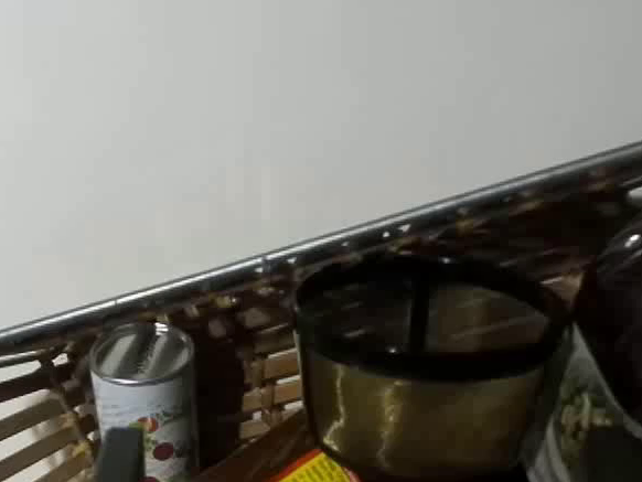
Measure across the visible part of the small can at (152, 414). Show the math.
Actual size: about 3.8 cm
Edge pixels: (95, 416), (196, 413)
Apparent size = sqrt((196 - 95)^2 + (416 - 413)^2) = 101 px
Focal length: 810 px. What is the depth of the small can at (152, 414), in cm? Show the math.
Depth = focal length * actual size / apparent size = 810 * 3.8 / 101 = 30.5 cm
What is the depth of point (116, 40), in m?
0.29
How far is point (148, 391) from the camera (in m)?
0.29
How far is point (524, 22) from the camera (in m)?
0.27
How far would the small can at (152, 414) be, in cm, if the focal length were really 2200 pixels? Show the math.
Depth = focal length * actual size / apparent size = 2200 * 3.8 / 101 = 82.8 cm
